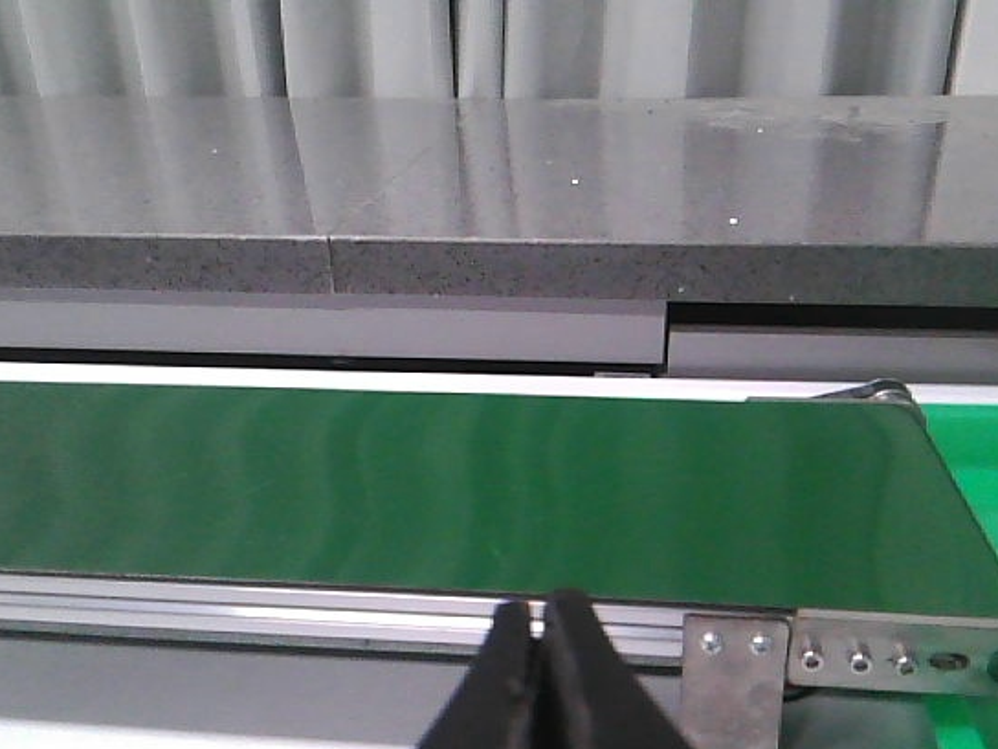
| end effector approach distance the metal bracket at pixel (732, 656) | 6 inches |
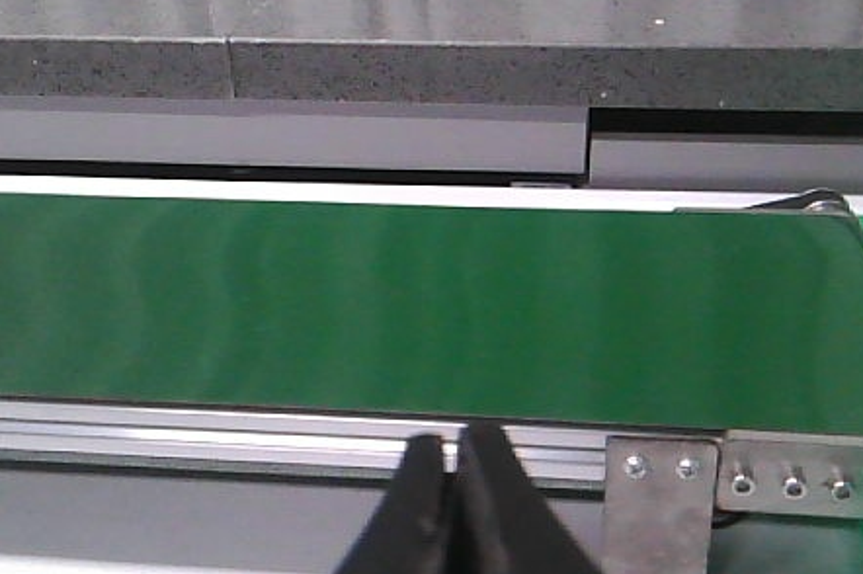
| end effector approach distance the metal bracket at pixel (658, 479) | 6 inches |
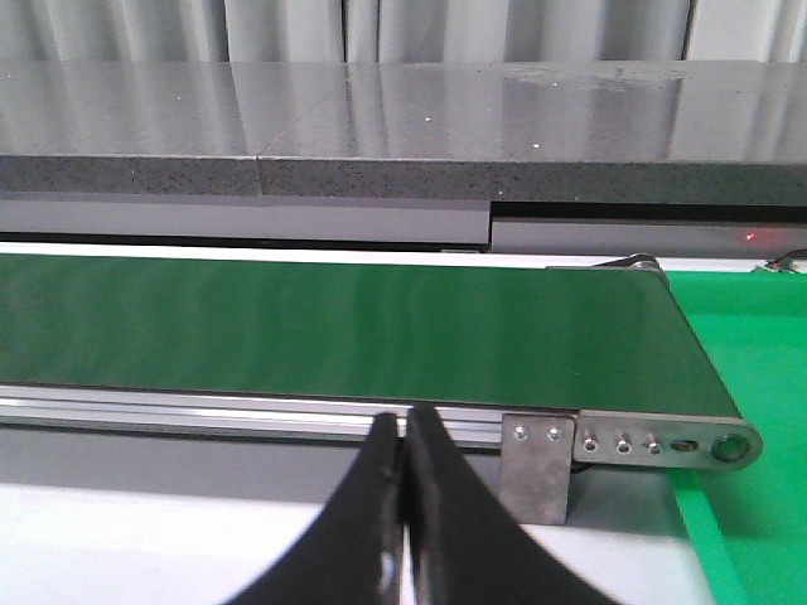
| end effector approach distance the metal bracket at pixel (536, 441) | 6 inches |
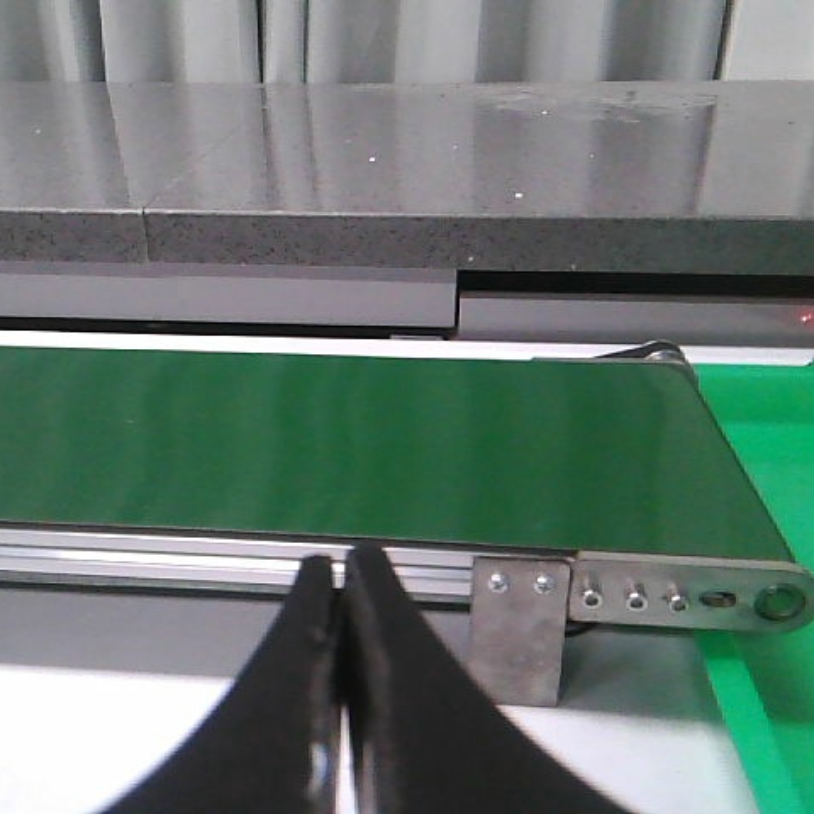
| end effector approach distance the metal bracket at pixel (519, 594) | 6 inches |
